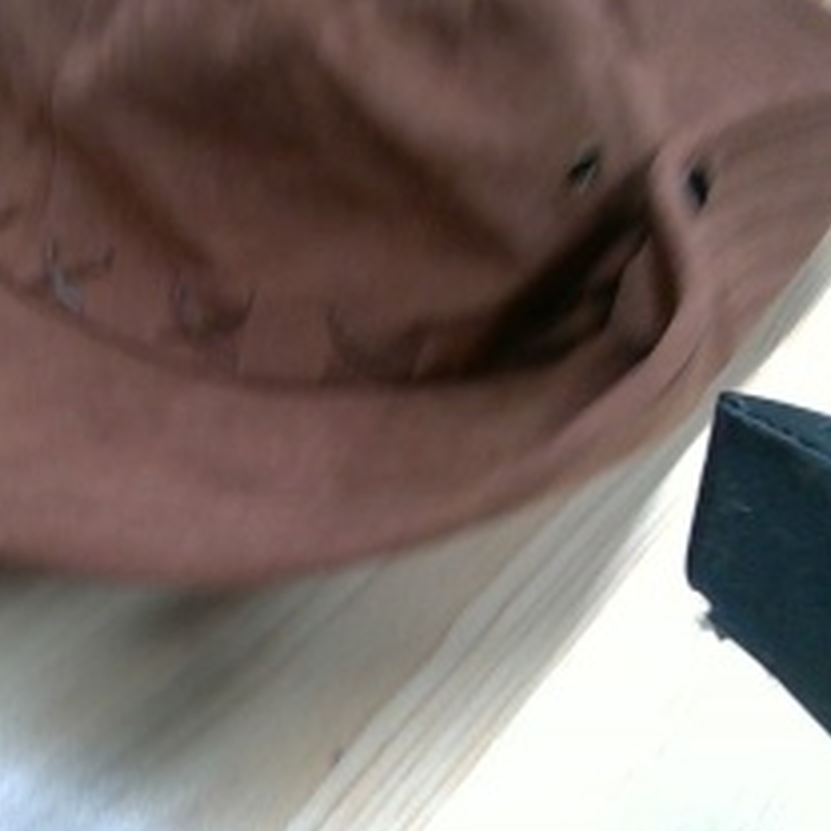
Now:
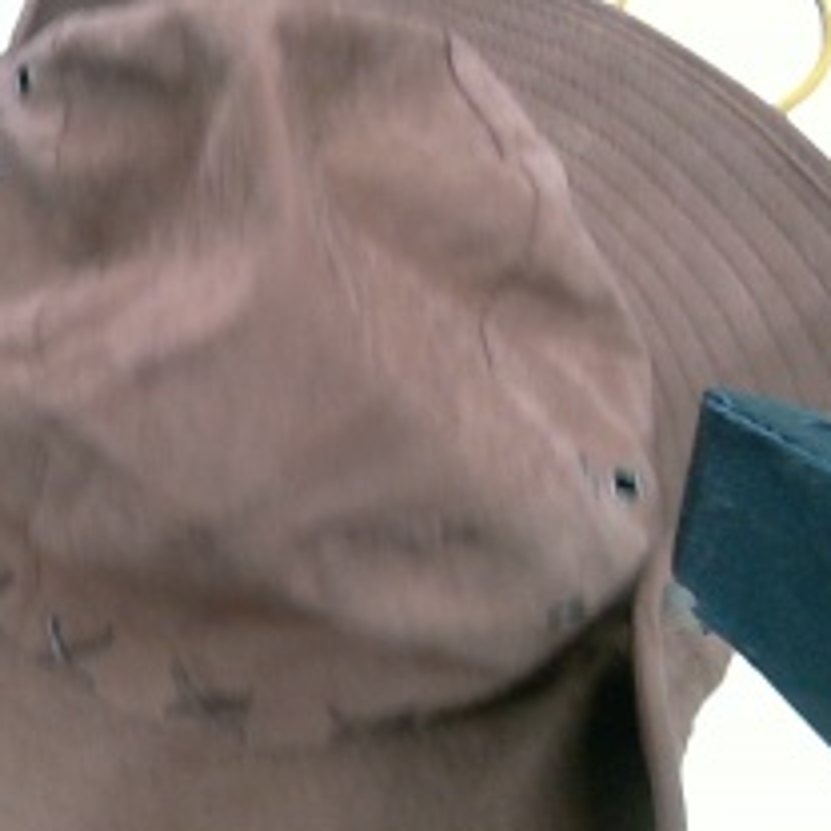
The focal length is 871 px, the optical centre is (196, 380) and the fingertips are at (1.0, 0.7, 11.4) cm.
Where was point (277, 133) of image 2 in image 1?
out of view
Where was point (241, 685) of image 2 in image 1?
[242, 292]
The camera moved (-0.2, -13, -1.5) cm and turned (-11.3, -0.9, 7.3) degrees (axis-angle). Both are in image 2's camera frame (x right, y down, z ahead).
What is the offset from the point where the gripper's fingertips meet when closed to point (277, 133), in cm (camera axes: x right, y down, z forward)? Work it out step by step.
In image 1: out of view, so can't triangulate
Estimated depth ~ 16.6 cm
Right of the camera = (x - centre x) * depth / focal length = (277 - 196) * 16.6 / 871 = 1.5 cm
Down from the camera = (y - centre y) * depth / focal length = (133 - 380) * 16.6 / 871 = -4.7 cm
Offset = (right, down, depth) - fingertips = (1.5, -4.7, 16.6) - (1.0, 0.7, 11.4) = (0.5, -5.4, 5.2) cm
Is that point where the fingertips would close? no
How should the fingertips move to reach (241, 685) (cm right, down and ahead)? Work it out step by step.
In image 1: (242, 292)
Lens distortion: small
With the camera's turn undone = (242, 292) rotated by (11.3, 0.9, -7.3) degrees = (235, 107)
Disparity in y = 107 - 685 = -578 px
Pixels from centre = 107 - 380 = -273 px
Depth = (focal length * move down - pixels from centre * move ahead) / disparity = (871 * (-13) - (-273) * (-1.5)) / (-578) = (-11323 - 409.5) / (-578) = -11732.5 / (-578) = 20.3 cm
Right of the camera = (x - centre x) * depth / focal length = (241 - 196) * 20.3 / 871 = 1.0 cm
Down from the camera = (y - centre y) * depth / focal length = (685 - 380) * 20.3 / 871 = 7.1 cm
Offset = (right, down, depth) - fingertips = (1.0, 7.1, 20.3) - (1.0, 0.7, 11.4) = (0.0, 6.4, 8.9) cm
Is that point where the fingertips would close? no
